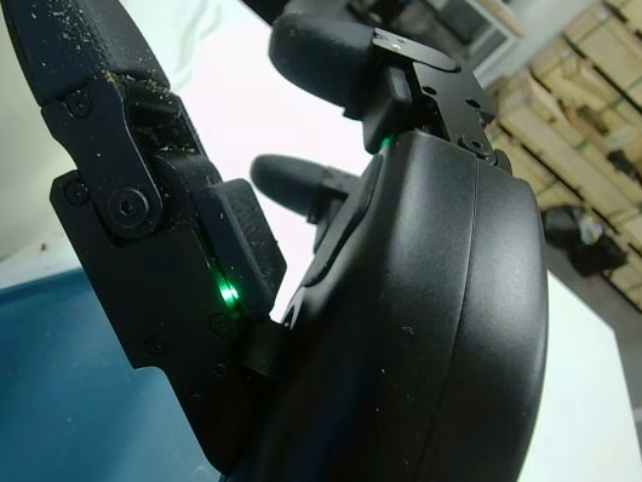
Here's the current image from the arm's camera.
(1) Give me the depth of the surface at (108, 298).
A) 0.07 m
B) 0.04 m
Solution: A) 0.07 m
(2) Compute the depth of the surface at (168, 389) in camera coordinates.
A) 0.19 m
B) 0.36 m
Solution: A) 0.19 m
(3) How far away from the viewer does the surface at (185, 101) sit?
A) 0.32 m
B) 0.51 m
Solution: A) 0.32 m
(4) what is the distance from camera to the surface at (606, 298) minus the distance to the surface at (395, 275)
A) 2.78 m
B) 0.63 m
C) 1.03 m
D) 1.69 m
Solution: A) 2.78 m
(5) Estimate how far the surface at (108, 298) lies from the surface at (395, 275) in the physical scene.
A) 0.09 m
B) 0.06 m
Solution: B) 0.06 m
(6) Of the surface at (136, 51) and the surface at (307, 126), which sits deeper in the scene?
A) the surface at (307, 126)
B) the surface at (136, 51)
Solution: A) the surface at (307, 126)
